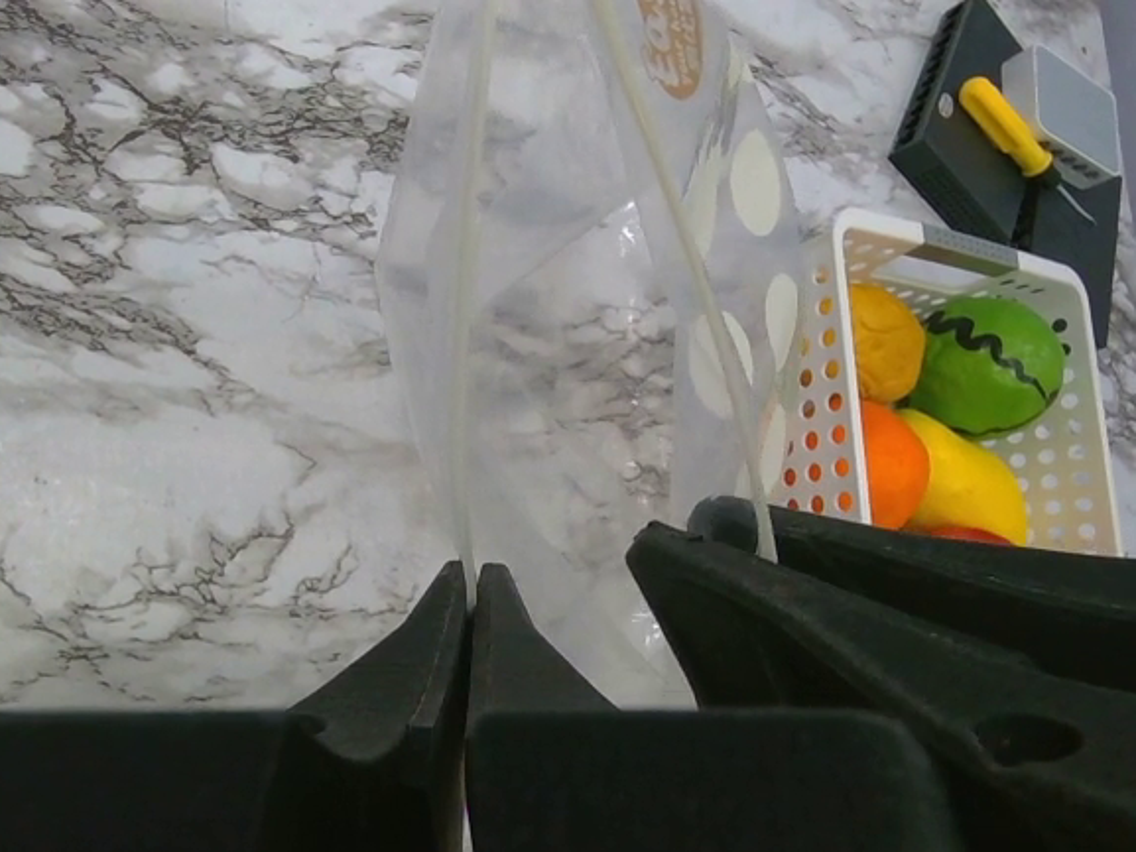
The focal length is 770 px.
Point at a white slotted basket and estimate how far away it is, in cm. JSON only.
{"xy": [928, 264], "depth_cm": 41.5}
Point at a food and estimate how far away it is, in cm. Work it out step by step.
Location: (888, 335)
Edges: (884, 290), (895, 402)
Size in pixels = √((895 − 884)² + (402 − 290)²) = 113 px
Real size ≈ 5.9 cm
Depth = focal length × real size ÷ size in pixels = 770 × 5.9 ÷ 113 = 40.2 cm
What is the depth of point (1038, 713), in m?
0.076
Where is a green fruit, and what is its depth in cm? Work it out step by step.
Location: (993, 365)
Edges: (977, 433), (1003, 300)
Size in pixels = √((1003 − 977)² + (433 − 300)²) = 136 px
Real size ≈ 7.3 cm
Depth = focal length × real size ÷ size in pixels = 770 × 7.3 ÷ 136 = 41.3 cm
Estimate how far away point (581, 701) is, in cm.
8.1
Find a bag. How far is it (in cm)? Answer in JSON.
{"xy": [591, 266], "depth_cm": 37.1}
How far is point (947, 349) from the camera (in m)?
0.417
